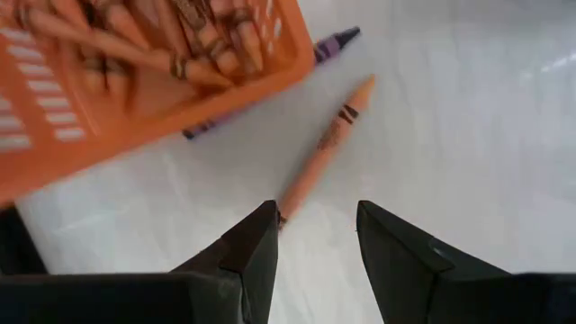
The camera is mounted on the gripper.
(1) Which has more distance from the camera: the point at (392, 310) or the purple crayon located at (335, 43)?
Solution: the purple crayon located at (335, 43)
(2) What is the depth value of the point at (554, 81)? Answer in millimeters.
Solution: around 131 mm
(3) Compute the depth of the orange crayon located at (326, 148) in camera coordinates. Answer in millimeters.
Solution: around 140 mm
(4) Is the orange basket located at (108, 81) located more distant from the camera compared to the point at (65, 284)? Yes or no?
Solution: yes
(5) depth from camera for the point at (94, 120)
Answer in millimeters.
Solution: around 138 mm
